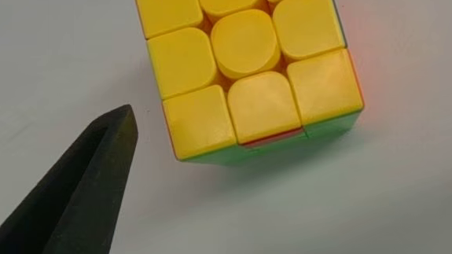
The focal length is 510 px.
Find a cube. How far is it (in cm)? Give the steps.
Pixel: (237, 12)
Endpoints: (155, 78), (341, 26)
Size in the image = √((341 - 155)² + (78 - 26)²) = 193 px
True size ≈ 5.5 cm
Distance from the camera = focal length · true size / size in the image = 510 · 5.5 / 193 = 14.5 cm
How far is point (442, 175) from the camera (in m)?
0.195
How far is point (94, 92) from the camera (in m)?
0.206
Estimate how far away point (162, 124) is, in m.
0.204
